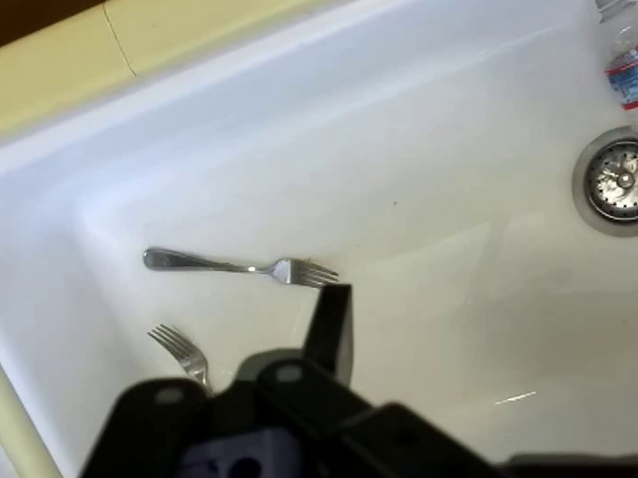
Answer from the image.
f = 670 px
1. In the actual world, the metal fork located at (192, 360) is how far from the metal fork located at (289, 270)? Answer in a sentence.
The straight-line distance between the metal fork located at (192, 360) and the metal fork located at (289, 270) is 15.4 centimeters.
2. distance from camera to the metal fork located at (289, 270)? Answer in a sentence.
The camera is separated from the metal fork located at (289, 270) by 70.1 centimeters.
